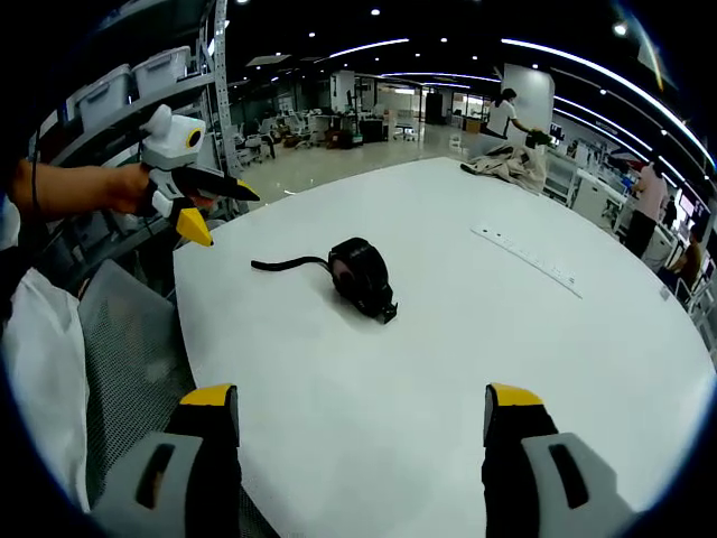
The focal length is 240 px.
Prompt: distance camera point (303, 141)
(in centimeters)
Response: 436.5 cm

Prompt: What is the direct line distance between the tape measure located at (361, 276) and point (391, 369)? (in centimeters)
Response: 11.5 cm

